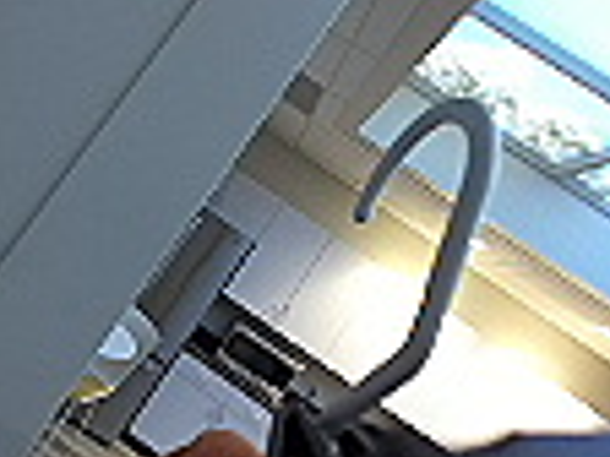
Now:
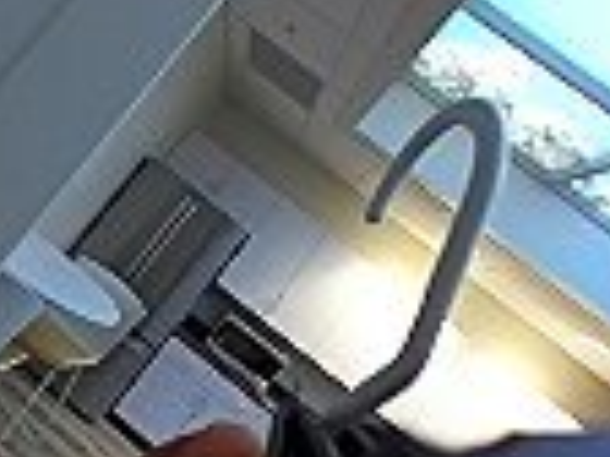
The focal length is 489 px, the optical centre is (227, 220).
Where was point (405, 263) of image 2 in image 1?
[410, 261]
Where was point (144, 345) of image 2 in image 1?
[155, 363]
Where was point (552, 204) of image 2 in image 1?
[559, 196]
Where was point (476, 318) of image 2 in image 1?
[487, 313]
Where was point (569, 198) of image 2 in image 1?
[574, 189]
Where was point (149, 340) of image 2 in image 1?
[161, 357]
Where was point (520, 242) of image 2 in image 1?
[529, 236]
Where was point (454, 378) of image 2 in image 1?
[470, 377]
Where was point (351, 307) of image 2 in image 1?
[360, 311]
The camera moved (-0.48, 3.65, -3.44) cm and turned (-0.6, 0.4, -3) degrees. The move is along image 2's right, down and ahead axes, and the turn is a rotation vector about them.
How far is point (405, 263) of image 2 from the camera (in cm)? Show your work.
In image 1: (410, 261)
Lens distortion: small
Without the rotation = (410, 261) rotated by (0.6, -0.4, 3) degrees = (404, 265)
Shift in y = 265 - 263 = 2 px, too small to triangulate
Depth ~ 434.4 cm
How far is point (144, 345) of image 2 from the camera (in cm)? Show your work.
In image 1: (155, 363)
Lens distortion: small
Without the rotation = (155, 363) rotated by (0.6, -0.4, 3) degrees = (144, 354)
Shift in y = 354 - 345 = 9 px, too small to triangulate
Depth ~ 364.7 cm
